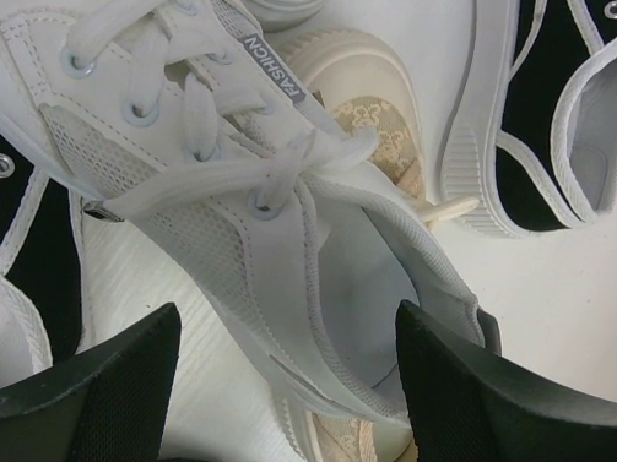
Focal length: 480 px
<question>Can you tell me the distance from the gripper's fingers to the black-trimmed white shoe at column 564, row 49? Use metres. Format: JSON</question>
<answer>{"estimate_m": 0.189}</answer>
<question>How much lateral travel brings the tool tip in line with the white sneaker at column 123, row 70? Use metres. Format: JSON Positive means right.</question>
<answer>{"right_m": -0.041}</answer>
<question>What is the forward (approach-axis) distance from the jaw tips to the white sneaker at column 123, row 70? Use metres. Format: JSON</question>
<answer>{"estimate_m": 0.035}</answer>
